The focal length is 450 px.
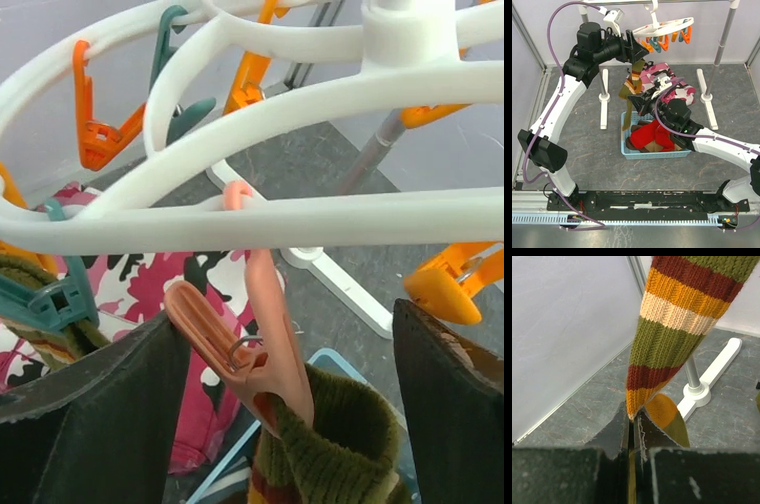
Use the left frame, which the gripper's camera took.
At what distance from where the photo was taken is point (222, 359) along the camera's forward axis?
121 millimetres

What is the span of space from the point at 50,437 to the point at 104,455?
0.064 feet

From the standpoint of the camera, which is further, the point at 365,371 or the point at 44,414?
the point at 365,371

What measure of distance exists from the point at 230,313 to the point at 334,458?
1.436ft

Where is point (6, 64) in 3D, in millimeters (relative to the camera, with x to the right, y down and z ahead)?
(-225, -173, 441)

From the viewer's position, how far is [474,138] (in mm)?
689

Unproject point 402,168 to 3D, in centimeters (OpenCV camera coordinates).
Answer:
(27.7, -15.3, 80.9)

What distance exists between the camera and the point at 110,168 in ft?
2.085

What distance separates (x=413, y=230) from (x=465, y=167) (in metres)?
0.722

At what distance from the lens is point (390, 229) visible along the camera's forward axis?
9.5 cm

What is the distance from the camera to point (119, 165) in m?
0.648

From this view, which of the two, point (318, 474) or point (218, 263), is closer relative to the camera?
point (318, 474)

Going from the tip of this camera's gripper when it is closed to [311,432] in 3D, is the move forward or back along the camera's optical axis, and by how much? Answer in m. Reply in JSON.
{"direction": "back", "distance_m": 0.039}

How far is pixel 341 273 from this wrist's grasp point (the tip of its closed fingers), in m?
0.504

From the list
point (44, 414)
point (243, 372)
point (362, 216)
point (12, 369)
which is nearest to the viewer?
point (44, 414)

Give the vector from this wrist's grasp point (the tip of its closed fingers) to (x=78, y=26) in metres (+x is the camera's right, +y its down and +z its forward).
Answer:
(-0.182, -0.241, 0.312)

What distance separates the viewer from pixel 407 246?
72.9 centimetres

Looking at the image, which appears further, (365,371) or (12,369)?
(365,371)

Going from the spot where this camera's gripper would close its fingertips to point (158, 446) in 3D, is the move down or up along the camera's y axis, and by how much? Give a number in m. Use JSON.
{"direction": "down", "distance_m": 0.029}

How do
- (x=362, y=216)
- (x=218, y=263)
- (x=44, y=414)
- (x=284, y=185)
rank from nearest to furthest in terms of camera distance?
(x=44, y=414) < (x=362, y=216) < (x=218, y=263) < (x=284, y=185)

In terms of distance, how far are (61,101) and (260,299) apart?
0.500m

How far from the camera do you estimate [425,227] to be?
0.304ft

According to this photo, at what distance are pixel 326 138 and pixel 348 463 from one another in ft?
2.454

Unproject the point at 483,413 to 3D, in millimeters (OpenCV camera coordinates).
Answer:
(39, 27, 72)

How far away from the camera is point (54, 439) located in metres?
0.067

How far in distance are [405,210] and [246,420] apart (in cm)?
46.5

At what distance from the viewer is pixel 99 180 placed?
0.628 metres
